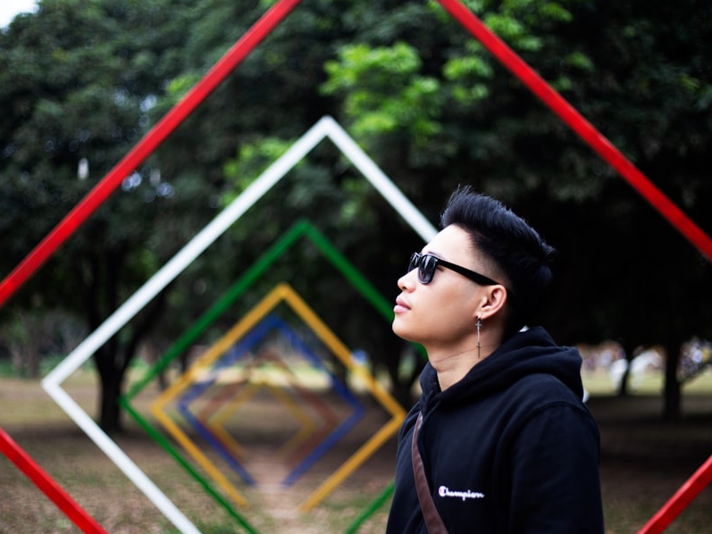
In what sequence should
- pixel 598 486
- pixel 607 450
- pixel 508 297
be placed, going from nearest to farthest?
1. pixel 598 486
2. pixel 508 297
3. pixel 607 450

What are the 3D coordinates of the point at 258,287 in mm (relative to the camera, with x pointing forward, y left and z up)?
(24012, 2733, -589)

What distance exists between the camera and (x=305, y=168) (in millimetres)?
13282

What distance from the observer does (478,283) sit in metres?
2.34

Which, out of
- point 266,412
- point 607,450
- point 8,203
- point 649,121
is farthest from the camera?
point 266,412

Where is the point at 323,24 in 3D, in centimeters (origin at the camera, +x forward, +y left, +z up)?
(1291, 48, 364)

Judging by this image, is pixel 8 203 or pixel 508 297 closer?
pixel 508 297

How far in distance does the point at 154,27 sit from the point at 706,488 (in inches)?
458

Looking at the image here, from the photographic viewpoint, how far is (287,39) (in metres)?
13.3

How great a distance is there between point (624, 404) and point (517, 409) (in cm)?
1492

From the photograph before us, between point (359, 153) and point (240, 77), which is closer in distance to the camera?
point (359, 153)

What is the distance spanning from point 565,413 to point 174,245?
12.6m

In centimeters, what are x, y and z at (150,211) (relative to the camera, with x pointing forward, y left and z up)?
(1496, 360, 98)

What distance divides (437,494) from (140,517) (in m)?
6.89

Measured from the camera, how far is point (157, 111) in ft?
43.5

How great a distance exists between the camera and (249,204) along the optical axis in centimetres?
532

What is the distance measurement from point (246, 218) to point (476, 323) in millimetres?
12158

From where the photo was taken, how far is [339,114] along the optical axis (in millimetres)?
13403

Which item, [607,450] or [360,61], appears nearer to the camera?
[360,61]

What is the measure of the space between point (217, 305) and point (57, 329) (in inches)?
149

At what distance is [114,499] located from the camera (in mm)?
8222

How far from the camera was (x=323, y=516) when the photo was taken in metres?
10.9

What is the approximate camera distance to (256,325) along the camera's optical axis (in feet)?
60.5
